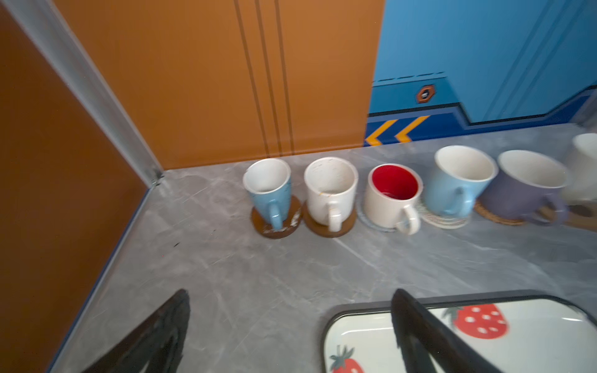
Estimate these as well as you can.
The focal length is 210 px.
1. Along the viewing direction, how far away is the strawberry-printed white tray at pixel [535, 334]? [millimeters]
272 millimeters
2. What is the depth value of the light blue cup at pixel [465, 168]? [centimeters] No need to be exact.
38 centimeters
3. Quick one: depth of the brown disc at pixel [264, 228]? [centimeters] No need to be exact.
42 centimeters
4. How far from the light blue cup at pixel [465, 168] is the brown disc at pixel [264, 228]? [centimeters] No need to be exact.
39 centimeters
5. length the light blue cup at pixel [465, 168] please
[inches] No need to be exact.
5 inches
